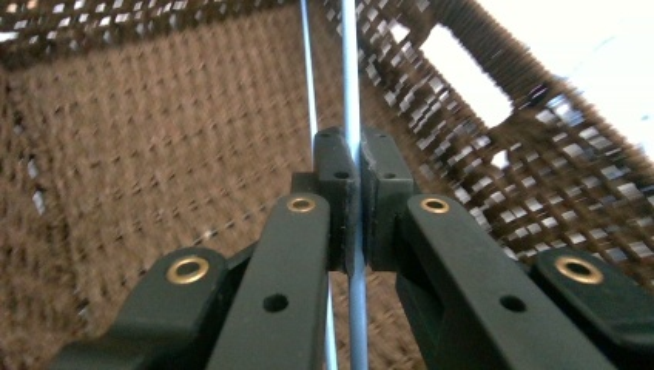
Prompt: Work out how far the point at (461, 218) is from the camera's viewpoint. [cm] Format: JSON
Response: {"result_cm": 7.5}

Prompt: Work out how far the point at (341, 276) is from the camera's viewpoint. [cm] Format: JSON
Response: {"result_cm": 21.2}

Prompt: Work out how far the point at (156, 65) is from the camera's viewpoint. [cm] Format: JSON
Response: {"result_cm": 24.8}

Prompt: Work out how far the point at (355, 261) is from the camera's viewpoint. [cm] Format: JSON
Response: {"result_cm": 9.5}

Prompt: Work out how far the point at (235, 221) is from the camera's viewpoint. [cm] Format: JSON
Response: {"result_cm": 21.2}

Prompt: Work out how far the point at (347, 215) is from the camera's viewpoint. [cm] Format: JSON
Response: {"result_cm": 8.8}

